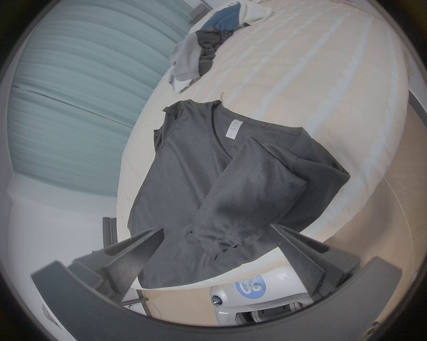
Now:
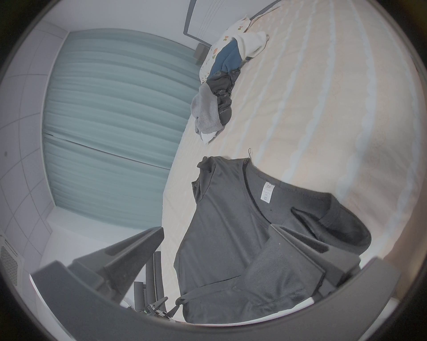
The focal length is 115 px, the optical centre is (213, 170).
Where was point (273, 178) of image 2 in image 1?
[242, 116]
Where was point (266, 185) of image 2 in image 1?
[233, 122]
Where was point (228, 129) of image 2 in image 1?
[204, 78]
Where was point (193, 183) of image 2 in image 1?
[155, 131]
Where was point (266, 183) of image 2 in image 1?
[234, 120]
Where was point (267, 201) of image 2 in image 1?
[233, 137]
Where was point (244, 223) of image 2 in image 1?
[204, 162]
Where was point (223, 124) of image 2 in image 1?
[200, 74]
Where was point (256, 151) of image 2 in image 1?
[228, 95]
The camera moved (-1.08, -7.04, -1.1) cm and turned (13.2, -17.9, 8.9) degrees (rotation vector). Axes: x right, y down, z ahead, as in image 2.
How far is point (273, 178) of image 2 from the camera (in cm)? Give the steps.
In image 1: (242, 116)
Lens distortion: too large to triangulate
Depth ≈ 17.5 cm
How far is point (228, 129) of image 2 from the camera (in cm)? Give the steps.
In image 1: (204, 78)
Lens distortion: too large to triangulate
Depth ≈ 35.2 cm
